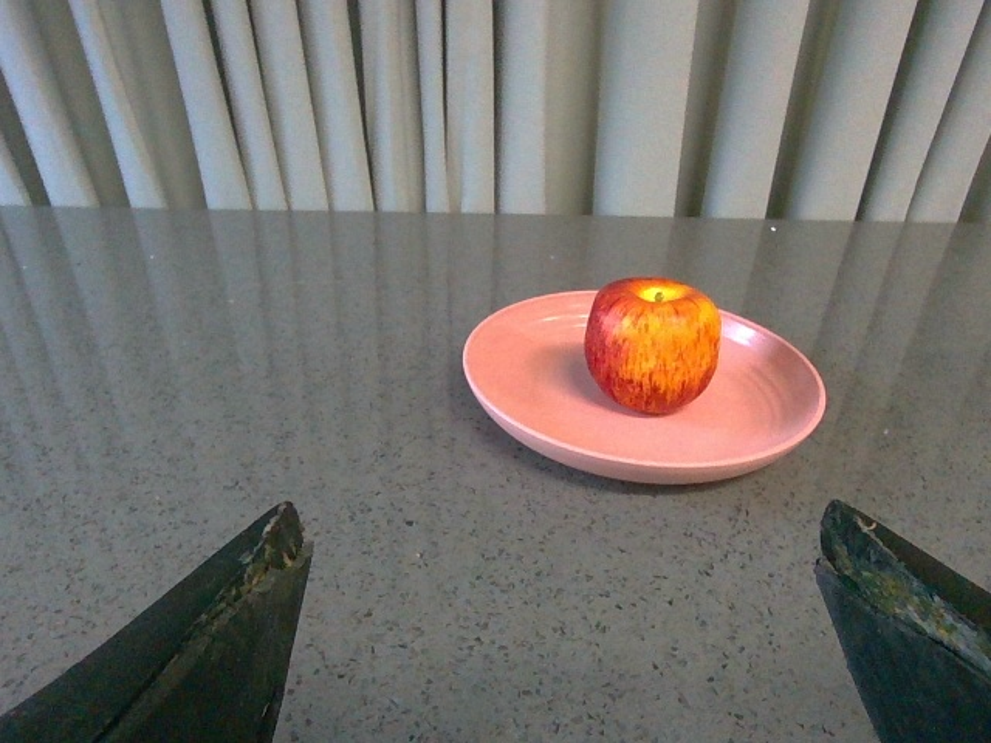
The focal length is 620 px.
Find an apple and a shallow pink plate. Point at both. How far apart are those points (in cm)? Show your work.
Apple: at (655, 328), depth: about 30.3 cm
Shallow pink plate: at (762, 403), depth: about 34.1 cm
Offset across the image: about 7.9 cm
Depth offset = 34.1 - 30.3 = 3.8 cm
Straight-line distance = sqrt(offset across the image^2 + depth offset^2) = sqrt(7.9^2 + 3.8^2) = 8.8 cm
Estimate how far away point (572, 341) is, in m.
0.406
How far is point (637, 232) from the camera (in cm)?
66.5
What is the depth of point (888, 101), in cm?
67.2
